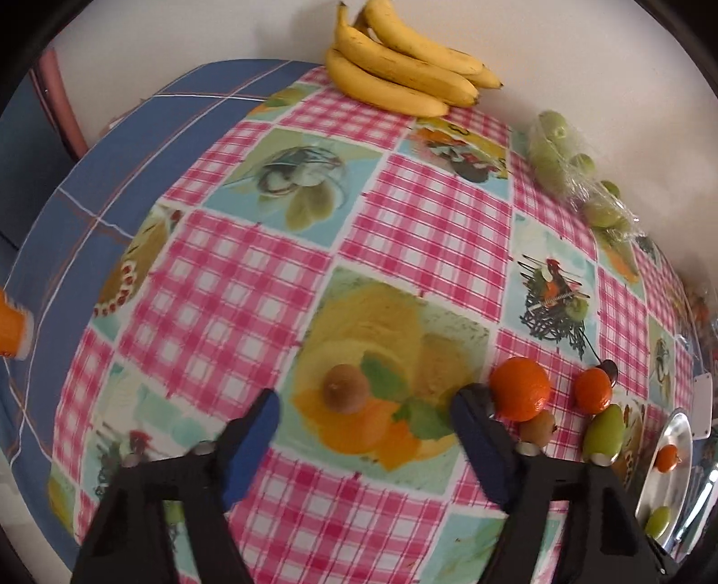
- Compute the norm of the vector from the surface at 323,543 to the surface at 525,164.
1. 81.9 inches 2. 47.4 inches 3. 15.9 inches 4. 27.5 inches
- 3.
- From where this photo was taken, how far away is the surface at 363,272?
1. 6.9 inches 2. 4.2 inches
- 1.
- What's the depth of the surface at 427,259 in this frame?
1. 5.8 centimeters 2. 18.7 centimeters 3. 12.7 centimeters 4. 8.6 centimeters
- 2.
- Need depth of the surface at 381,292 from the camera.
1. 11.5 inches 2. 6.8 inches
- 2.
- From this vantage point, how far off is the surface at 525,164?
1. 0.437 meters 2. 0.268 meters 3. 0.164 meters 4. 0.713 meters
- 2.
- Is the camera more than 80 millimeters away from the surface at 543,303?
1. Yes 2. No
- 1.
